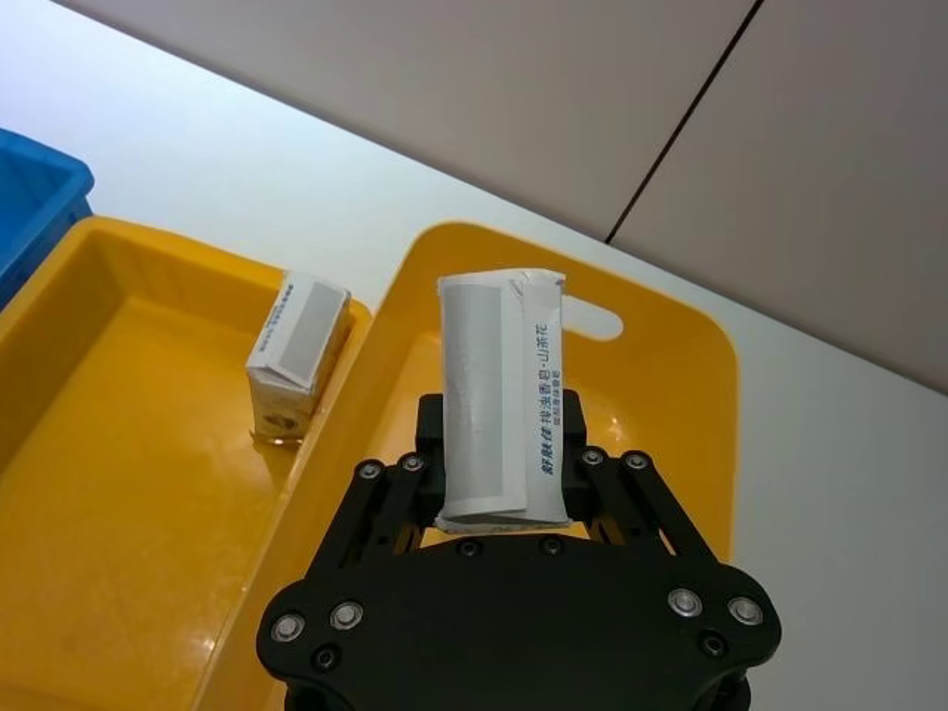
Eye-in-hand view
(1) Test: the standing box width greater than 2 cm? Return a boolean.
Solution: true
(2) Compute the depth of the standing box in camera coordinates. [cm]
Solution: Close to 28.0 cm.
